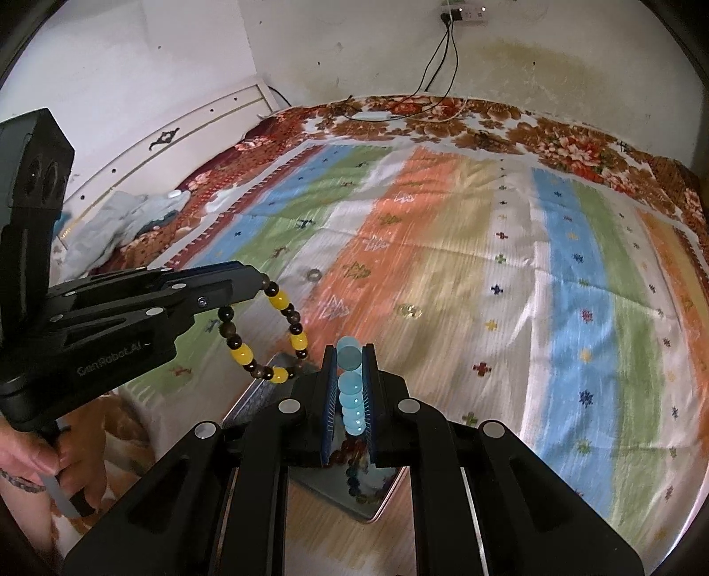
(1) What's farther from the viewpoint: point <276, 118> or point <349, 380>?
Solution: point <276, 118>
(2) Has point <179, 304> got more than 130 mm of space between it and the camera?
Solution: no
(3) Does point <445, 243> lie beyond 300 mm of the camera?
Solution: yes
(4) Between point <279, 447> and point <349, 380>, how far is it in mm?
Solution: about 58 mm
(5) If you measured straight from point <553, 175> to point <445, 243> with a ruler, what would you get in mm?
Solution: about 443 mm
